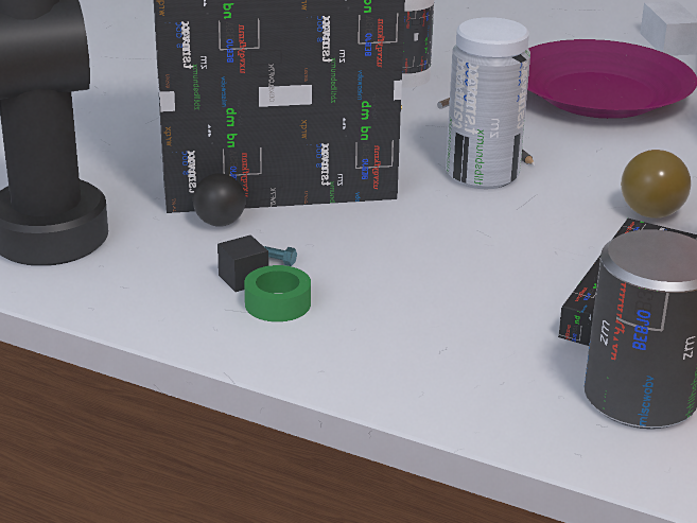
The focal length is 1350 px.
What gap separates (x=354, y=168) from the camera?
3.672ft

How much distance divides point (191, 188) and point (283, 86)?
11.5cm

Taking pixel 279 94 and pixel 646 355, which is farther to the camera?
pixel 279 94

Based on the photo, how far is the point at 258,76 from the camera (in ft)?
3.49

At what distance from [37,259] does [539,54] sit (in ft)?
1.96

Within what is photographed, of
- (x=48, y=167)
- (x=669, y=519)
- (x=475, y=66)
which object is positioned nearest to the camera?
(x=669, y=519)

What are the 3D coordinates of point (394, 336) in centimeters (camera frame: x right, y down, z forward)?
(3.2, 5.3, 95.9)

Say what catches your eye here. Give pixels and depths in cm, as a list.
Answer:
- can (651, 328): 82.9 cm
- ball (656, 184): 108.4 cm
- jar (487, 102): 111.4 cm
- block (240, 260): 99.5 cm

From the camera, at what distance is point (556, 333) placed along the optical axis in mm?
966

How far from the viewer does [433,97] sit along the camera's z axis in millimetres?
1332

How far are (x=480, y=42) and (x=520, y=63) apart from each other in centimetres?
3.9

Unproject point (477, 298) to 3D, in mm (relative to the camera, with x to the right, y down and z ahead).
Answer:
(96, 28, 1005)

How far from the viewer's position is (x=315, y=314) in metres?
0.98

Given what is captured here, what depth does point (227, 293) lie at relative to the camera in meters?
1.01

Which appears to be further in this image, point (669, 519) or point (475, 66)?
point (475, 66)

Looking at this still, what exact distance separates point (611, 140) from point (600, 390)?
434 mm

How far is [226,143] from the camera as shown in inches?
42.90

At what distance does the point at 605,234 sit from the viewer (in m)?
1.09
